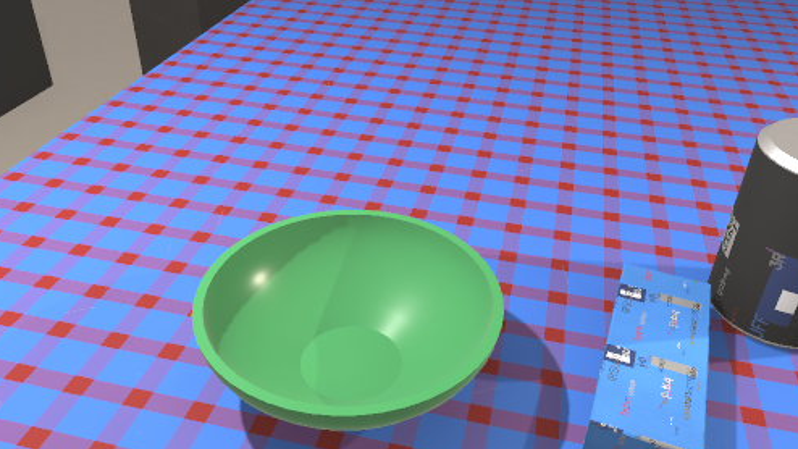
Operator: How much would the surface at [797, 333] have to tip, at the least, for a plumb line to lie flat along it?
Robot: 0°
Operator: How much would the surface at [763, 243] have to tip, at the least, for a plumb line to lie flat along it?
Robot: 0°
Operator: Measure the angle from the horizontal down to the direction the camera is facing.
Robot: 35°
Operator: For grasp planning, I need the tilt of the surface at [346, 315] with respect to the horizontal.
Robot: 31°
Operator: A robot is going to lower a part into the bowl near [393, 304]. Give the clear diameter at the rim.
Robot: 14.0 cm
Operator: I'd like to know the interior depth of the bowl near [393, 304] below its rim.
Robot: 4.6 cm
